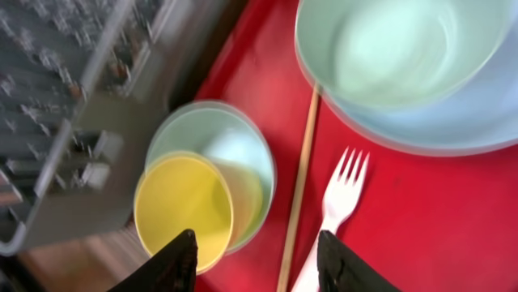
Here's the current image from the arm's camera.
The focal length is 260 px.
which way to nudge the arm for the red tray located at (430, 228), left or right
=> Right.
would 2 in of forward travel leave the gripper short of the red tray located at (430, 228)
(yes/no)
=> Yes.
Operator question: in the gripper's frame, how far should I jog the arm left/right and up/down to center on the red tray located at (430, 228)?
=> 4.9 in right and 2.4 in down.
